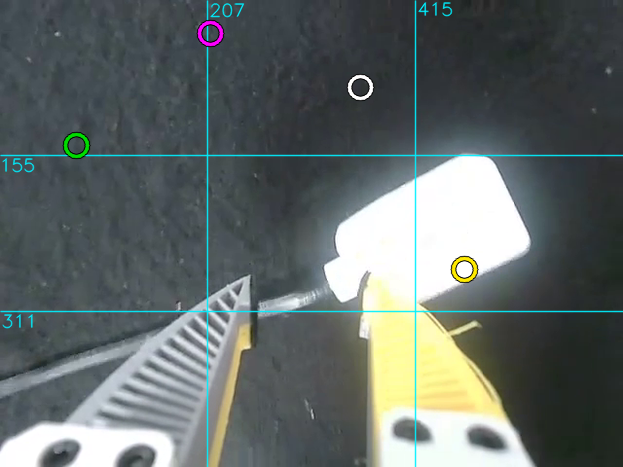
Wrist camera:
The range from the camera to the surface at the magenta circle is 13.9 cm.
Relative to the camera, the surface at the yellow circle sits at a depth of 13.3 cm.
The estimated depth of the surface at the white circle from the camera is 14.1 cm.
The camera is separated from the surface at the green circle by 14.6 cm.
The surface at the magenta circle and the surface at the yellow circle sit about 10.7 cm from each other.
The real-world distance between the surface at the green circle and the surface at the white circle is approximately 9.5 cm.
